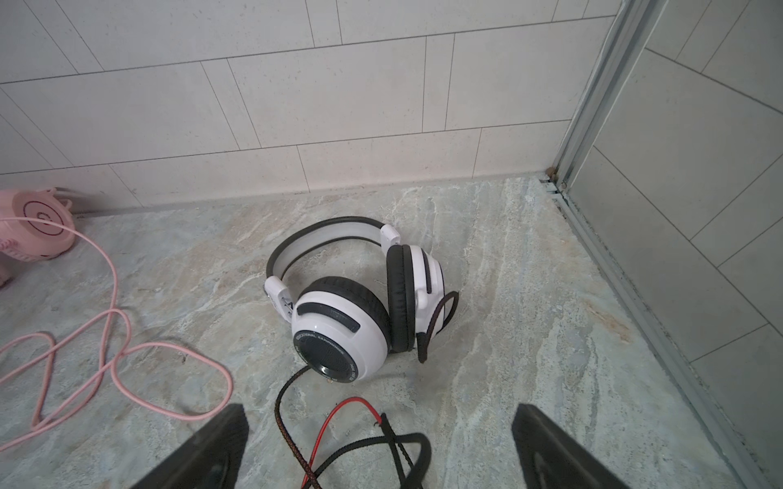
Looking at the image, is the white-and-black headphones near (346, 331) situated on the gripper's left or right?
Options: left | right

left

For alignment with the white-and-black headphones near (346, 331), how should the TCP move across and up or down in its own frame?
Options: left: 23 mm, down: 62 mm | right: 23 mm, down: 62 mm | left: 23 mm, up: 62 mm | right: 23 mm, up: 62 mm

left: 23 mm, down: 62 mm

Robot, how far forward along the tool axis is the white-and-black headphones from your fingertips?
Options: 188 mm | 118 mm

118 mm

